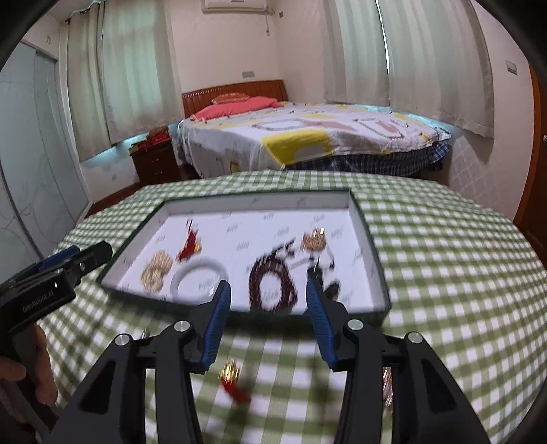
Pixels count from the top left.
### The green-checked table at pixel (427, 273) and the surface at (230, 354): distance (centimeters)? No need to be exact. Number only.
23

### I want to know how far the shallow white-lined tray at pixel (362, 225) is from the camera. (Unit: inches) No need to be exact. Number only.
9

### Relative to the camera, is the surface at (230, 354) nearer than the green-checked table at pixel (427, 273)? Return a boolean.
true

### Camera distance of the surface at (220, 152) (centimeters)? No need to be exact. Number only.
80

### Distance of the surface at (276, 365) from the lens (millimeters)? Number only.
148

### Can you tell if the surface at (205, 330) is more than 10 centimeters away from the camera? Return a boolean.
false

